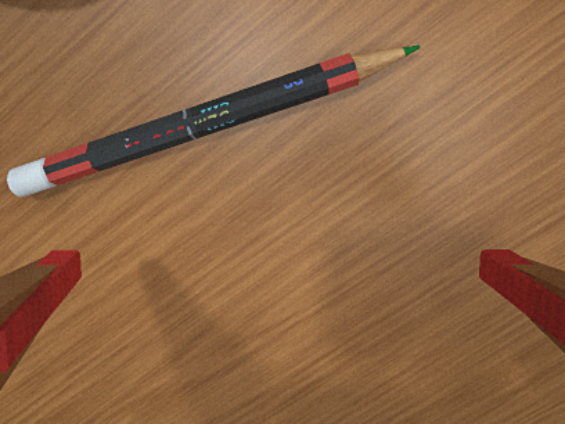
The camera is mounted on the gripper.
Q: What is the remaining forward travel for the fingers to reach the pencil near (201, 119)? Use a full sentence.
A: The pencil near (201, 119) lies ahead of the gripper tips, along the gripper axis, by 3cm.
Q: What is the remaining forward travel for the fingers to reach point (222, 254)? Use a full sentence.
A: Point (222, 254) lies ahead of the gripper tips, along the gripper axis, by 4cm.
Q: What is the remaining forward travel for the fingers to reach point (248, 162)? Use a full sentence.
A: Point (248, 162) lies ahead of the gripper tips, along the gripper axis, by 4cm.
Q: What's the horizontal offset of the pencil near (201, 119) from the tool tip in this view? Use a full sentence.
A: The lateral shift required before the jaws line up with the pencil near (201, 119) is 2cm left.
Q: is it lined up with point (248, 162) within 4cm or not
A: Yep
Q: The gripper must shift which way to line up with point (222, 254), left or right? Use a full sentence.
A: To line up with point (222, 254), the gripper must shift left.
